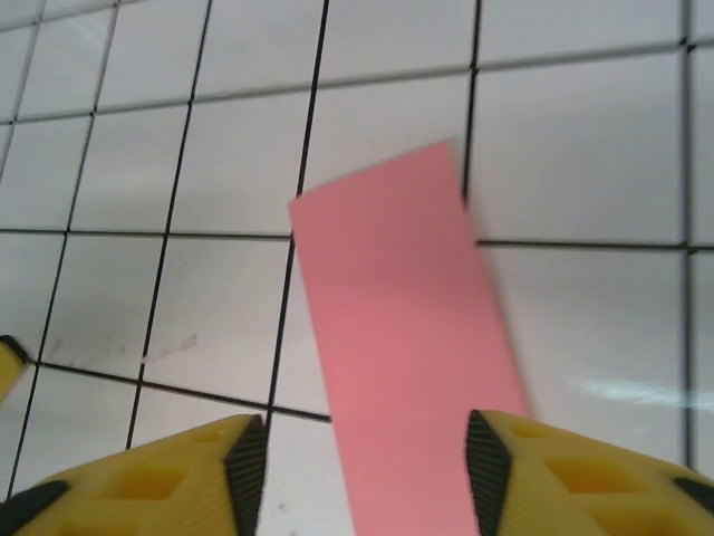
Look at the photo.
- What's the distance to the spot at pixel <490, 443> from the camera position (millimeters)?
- 78 millimeters
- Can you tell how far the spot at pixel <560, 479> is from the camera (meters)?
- 0.07 meters
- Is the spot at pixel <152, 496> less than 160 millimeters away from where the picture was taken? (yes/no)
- yes
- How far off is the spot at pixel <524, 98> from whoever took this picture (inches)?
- 9 inches
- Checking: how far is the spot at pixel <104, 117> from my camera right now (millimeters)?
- 347 millimeters
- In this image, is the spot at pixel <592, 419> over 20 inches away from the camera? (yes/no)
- no
